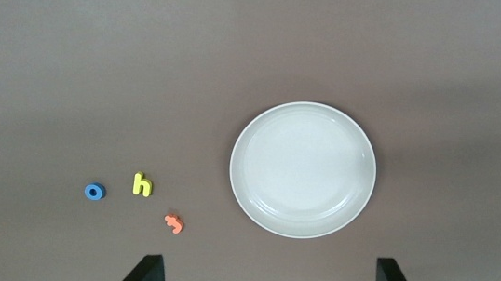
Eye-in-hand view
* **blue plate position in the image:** not in view
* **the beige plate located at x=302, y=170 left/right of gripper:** right
